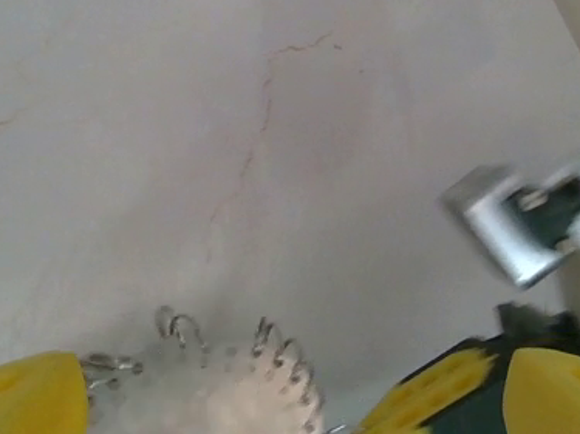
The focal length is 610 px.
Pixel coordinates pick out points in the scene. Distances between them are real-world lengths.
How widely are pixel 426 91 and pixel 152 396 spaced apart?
309mm

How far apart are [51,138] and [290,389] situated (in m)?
0.156

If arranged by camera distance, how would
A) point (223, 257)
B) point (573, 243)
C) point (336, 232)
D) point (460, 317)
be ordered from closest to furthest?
1. point (573, 243)
2. point (223, 257)
3. point (336, 232)
4. point (460, 317)

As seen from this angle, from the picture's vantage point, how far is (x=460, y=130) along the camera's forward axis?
46.5 cm

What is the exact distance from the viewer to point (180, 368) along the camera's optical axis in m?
0.262

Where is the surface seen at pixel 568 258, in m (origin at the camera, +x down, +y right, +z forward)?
(0.014, 0.097, 0.213)

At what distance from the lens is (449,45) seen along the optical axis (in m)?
0.504

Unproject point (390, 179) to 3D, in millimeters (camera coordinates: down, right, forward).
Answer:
(-24, 65, 394)

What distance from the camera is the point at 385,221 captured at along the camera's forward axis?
0.376 meters

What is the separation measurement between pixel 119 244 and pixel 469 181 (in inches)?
5.91

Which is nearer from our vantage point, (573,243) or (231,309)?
(573,243)

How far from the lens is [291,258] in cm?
32.3

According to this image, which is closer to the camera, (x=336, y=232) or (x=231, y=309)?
(x=231, y=309)

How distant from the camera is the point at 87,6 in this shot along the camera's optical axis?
30.0 cm

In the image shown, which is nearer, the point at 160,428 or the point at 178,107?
the point at 160,428

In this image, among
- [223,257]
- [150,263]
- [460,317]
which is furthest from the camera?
[460,317]

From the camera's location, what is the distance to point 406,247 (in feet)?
1.241

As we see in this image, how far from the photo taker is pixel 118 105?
0.292 metres

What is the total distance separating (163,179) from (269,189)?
0.063 m

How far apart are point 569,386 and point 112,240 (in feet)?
0.720

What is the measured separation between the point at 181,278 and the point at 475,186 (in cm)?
13.6

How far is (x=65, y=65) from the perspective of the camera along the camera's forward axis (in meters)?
0.282

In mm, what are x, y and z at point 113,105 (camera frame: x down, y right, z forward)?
(-54, -85, 290)
